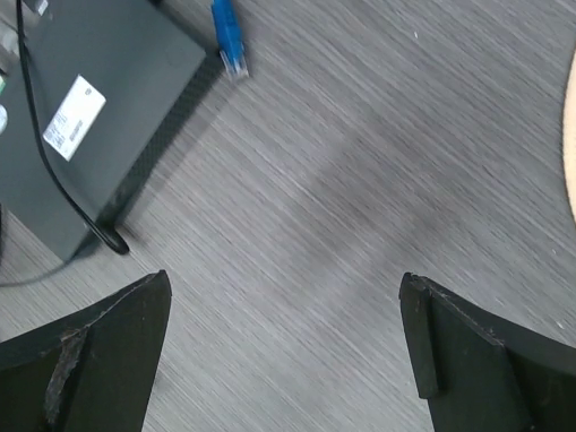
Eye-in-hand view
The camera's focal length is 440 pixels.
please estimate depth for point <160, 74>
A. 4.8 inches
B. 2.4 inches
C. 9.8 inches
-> C. 9.8 inches
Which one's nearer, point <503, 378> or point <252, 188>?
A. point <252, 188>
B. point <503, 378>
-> B. point <503, 378>
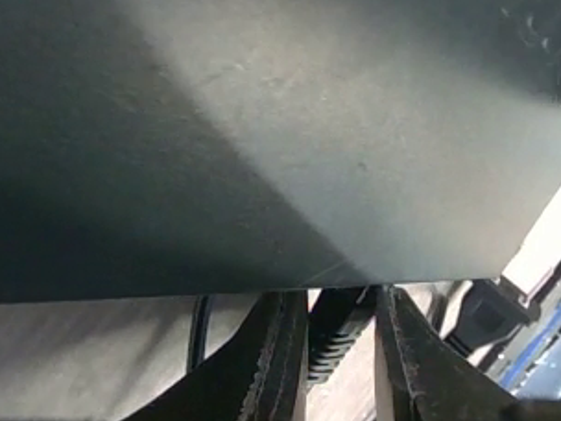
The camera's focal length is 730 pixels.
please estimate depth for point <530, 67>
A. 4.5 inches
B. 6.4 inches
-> A. 4.5 inches
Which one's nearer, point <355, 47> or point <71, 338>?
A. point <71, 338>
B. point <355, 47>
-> B. point <355, 47>
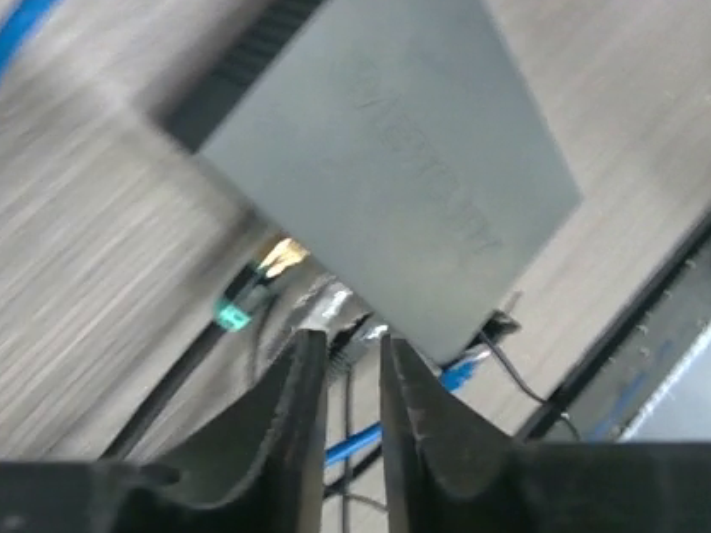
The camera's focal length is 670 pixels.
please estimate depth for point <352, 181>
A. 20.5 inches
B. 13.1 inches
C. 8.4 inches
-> C. 8.4 inches
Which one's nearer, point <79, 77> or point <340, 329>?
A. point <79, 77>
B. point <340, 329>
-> A. point <79, 77>
